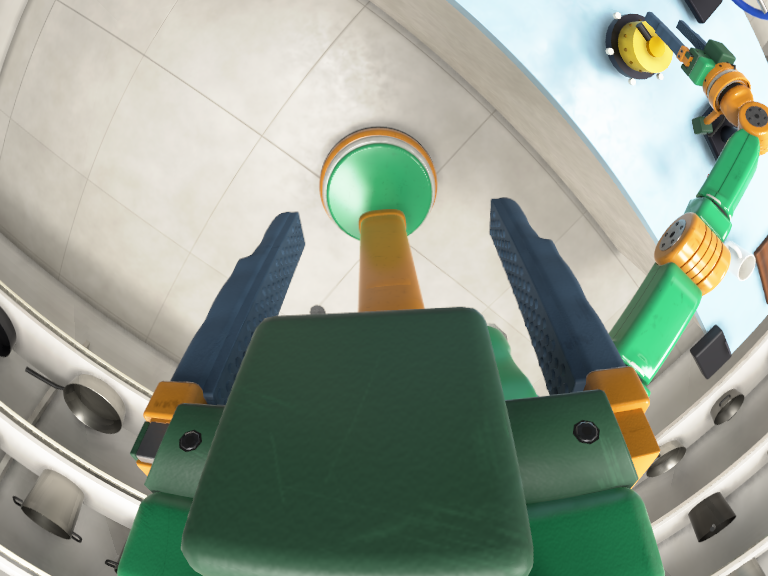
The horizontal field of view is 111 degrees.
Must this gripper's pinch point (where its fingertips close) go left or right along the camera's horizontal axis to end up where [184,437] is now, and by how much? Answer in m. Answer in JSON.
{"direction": "left", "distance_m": 0.040}

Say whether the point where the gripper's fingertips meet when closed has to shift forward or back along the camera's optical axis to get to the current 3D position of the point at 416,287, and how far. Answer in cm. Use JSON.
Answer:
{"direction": "forward", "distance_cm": 70.4}

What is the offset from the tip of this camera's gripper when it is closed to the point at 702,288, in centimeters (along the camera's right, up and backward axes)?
(32.8, -2.9, -15.3)

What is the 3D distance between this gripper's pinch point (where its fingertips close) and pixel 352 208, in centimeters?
114.8

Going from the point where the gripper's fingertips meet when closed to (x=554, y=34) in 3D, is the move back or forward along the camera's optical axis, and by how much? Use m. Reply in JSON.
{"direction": "forward", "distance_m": 0.366}

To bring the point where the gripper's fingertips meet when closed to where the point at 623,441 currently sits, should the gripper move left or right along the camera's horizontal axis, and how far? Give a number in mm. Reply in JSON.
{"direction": "right", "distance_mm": 34}

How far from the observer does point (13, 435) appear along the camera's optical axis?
0.796m

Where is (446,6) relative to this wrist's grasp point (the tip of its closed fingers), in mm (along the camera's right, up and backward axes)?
(122, 541, -486)

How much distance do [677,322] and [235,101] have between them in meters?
1.442

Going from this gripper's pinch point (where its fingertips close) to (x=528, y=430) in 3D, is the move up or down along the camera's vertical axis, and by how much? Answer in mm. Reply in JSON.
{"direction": "down", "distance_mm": 51}

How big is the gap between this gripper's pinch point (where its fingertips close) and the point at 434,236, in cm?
142.3

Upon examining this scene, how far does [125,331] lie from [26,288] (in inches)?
23.46

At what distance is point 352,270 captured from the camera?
1.628 m

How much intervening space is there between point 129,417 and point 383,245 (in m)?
1.222

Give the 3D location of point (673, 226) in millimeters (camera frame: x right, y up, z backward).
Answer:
(320, 68, -351)

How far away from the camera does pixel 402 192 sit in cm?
126.4

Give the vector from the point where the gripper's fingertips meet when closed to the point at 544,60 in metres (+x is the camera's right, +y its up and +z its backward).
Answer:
(0.268, 0.359, -0.391)

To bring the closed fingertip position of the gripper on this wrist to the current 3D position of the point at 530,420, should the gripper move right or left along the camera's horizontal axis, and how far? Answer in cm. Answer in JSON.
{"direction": "right", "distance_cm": 1.9}

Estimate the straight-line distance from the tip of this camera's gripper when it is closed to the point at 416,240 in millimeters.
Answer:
1419

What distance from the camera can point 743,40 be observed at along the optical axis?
486 mm
